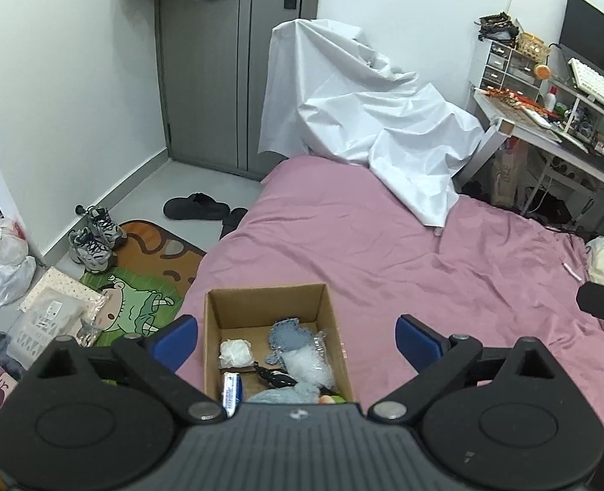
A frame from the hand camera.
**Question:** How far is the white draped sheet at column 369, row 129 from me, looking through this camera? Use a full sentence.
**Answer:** The white draped sheet at column 369, row 129 sits 82.9 centimetres from the camera.

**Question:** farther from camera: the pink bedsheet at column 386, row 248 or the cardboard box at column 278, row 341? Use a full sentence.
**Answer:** Between the pink bedsheet at column 386, row 248 and the cardboard box at column 278, row 341, the more distant from the lens is the pink bedsheet.

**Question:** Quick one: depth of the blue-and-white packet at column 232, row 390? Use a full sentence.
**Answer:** In camera coordinates, the blue-and-white packet at column 232, row 390 has a depth of 32.9 centimetres.

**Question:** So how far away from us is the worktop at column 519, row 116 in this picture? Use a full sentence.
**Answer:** The z-distance from the camera to the worktop at column 519, row 116 is 66.1 centimetres.

